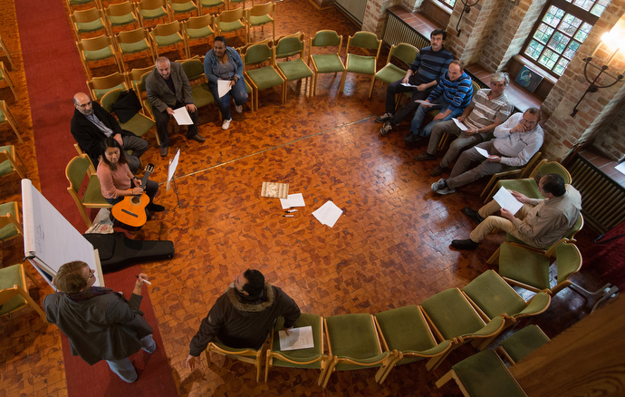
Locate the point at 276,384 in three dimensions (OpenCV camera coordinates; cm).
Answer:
(-34, 179, 351)

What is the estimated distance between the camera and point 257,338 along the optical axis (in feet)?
9.86

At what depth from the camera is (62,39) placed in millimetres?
7031

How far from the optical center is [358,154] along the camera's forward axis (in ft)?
18.7

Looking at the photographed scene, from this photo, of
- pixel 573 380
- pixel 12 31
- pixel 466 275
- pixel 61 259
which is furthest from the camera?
pixel 12 31

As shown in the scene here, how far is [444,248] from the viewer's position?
4719 millimetres

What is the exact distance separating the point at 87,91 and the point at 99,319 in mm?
4946

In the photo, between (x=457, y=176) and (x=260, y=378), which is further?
(x=457, y=176)

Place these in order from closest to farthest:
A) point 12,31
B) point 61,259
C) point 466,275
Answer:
point 61,259
point 466,275
point 12,31

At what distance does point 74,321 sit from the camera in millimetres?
2570

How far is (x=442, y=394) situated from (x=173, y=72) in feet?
16.6

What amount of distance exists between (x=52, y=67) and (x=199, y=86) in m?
3.01

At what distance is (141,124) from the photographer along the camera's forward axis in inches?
203

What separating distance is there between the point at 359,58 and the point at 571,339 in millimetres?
6598

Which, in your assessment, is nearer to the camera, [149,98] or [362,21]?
[149,98]

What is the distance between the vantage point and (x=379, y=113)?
6398mm

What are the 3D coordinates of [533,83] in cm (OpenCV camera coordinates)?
(345, -178, 567)

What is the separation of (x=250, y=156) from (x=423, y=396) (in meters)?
3.79

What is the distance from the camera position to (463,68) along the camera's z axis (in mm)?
5938

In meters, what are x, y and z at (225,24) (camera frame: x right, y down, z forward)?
(-1.65, -3.28, 6.88)

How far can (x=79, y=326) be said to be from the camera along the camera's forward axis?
263 cm

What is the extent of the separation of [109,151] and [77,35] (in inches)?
164

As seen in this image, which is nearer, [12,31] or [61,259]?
[61,259]
